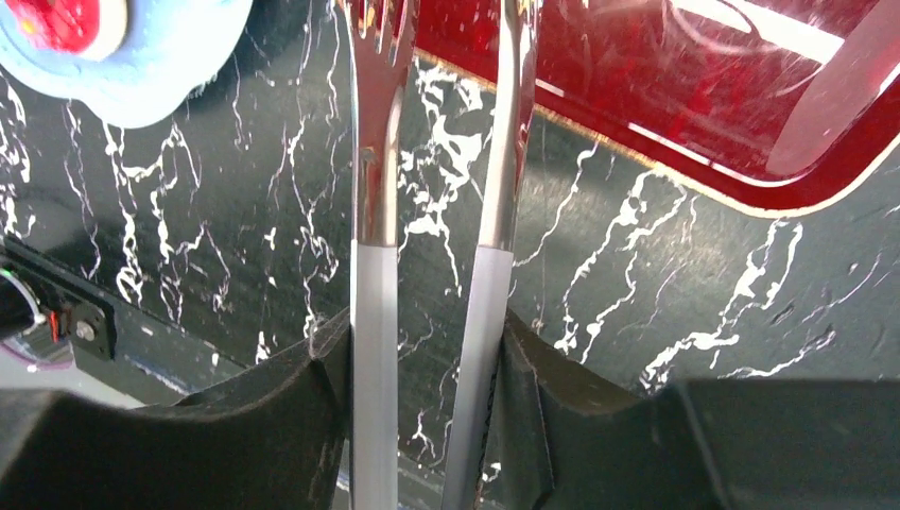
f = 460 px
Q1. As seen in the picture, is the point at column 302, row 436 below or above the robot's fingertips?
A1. below

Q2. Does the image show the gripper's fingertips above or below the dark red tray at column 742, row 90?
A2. below

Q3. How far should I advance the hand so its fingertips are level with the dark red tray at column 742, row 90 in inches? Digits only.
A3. 3.6

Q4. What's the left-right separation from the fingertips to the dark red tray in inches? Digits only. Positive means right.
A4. 5.1

